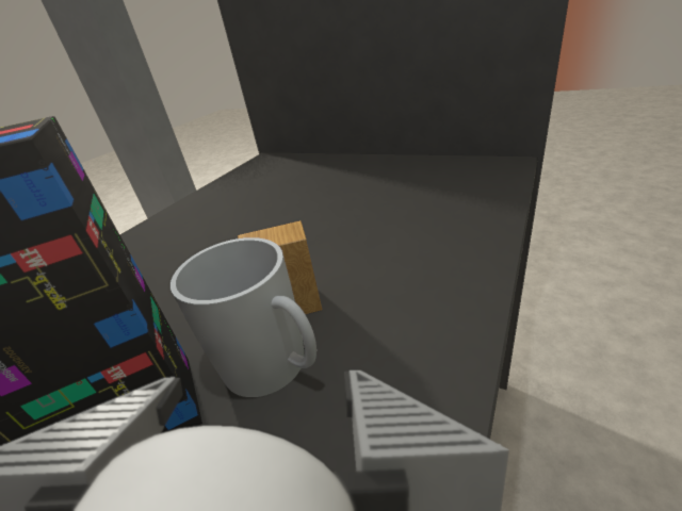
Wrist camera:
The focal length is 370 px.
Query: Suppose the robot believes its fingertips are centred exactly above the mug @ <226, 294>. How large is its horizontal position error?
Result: 7.0 inches
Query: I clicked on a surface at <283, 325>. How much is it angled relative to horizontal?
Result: 88°
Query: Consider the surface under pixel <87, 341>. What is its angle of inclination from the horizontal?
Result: 90°
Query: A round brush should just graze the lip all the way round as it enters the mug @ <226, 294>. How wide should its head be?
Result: 3.4 inches
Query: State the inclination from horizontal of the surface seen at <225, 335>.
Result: 89°
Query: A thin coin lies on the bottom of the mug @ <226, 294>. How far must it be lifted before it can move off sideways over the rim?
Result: 4.5 inches
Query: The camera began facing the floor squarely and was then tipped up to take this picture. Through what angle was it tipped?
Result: 57°
